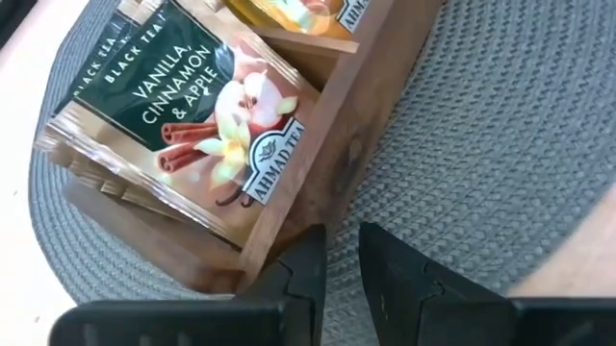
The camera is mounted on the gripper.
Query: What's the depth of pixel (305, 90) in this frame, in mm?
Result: ~113 millimeters
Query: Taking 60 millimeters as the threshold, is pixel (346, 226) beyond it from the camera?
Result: yes
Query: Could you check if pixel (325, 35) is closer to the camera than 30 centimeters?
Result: yes
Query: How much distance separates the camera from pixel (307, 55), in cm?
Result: ~11.2 centimeters
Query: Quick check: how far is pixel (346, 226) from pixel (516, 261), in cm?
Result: ~6.1 centimeters
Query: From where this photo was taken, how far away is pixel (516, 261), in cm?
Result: ~10.7 centimeters
